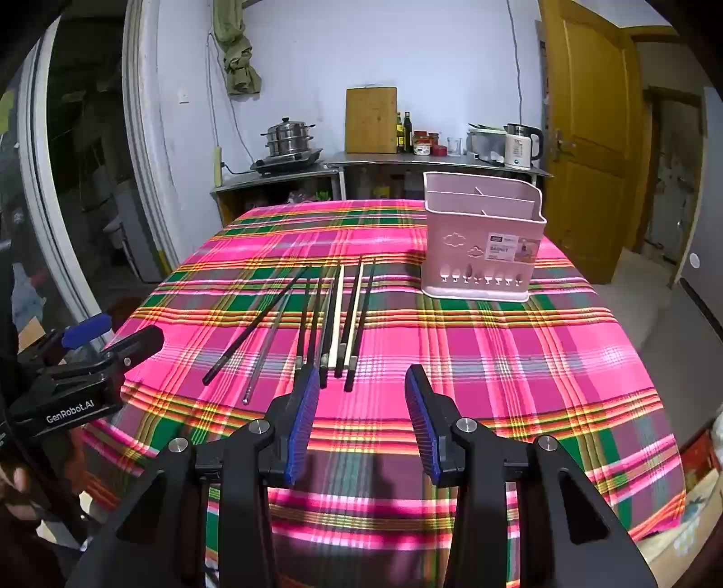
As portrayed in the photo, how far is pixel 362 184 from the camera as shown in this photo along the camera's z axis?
1.563 m

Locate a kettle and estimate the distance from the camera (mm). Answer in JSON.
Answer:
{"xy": [519, 145], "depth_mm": 1030}

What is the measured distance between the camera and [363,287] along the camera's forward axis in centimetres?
36.8

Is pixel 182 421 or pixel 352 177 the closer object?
pixel 182 421

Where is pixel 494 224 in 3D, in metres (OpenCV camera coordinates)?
(0.148, -0.087, 0.272)

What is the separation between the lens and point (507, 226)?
0.269 metres

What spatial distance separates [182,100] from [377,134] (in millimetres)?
1144

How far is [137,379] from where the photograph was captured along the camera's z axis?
0.820 ft

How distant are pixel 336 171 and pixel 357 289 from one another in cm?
109.0

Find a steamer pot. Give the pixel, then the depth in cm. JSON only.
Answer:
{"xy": [289, 136], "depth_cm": 127.7}

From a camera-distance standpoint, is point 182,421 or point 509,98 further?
point 509,98

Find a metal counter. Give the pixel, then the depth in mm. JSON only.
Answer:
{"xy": [443, 163], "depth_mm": 1174}

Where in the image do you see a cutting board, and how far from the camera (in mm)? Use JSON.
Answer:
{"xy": [370, 120], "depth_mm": 1408}

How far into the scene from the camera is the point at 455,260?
1.019 feet

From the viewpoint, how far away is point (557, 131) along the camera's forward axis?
98.6 centimetres

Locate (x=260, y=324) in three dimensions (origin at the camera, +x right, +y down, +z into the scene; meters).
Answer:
(-0.121, 0.025, 0.322)

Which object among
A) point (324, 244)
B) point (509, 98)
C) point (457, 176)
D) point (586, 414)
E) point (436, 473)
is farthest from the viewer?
point (509, 98)

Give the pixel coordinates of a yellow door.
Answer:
(587,136)

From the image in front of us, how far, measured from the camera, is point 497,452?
0.205 ft

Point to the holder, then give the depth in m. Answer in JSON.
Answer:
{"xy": [481, 244], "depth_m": 0.291}

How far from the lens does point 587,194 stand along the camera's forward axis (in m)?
1.147

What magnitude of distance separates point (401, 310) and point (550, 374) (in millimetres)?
184

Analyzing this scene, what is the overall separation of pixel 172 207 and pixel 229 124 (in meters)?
0.677
